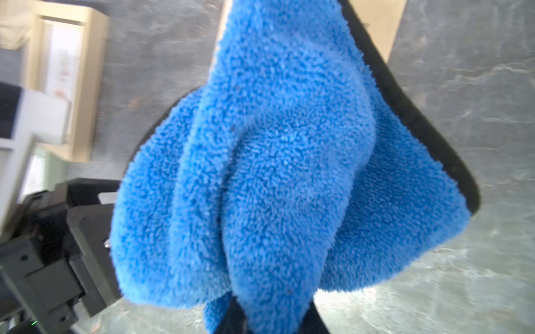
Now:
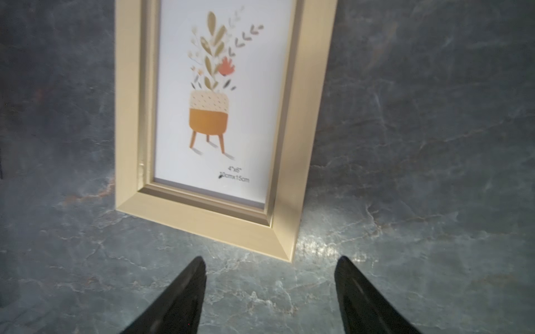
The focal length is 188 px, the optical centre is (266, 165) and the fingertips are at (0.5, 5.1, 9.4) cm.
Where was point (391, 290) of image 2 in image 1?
[402, 308]
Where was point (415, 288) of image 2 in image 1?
[424, 310]
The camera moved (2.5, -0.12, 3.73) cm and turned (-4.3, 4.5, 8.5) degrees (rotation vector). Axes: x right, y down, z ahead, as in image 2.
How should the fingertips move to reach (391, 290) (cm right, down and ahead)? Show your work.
In image 1: (402, 308)
Lens distortion: small
Without the rotation = (402, 308) rotated by (4.3, -4.5, -8.5) degrees = (392, 262)
Disparity in y = 262 - 290 = -28 px
Pixels from centre = 262 - 165 = 97 px
Depth = (focal length × move down - pixels from centre × move ahead) / disparity = (188 × (-0.12) - 97 × 3.73) / (-28) = (-22.56 - 361.81) / (-28) = -384.37 / (-28) = 13.7 cm
Right of the camera ≈ 9.1 cm
Down from the camera ≈ 8.6 cm
Offset = (right, down, depth) - fingertips = (9.1, 8.6, 13.7) - (0.5, 5.1, 9.4) = (8.6, 3.5, 4.3) cm
Between the fingers? no
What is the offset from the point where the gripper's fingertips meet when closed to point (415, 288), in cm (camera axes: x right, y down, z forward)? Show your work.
In image 1: (424, 310)
Lens distortion: small, but non-square pixels can throw off triangulation
Depth ≈ 12.4 cm
Right of the camera ≈ 9.9 cm
Down from the camera ≈ 7.6 cm
Offset = (right, down, depth) - fingertips = (9.9, 7.6, 12.4) - (0.5, 5.1, 9.4) = (9.4, 2.5, 3.0) cm
Between the fingers? no
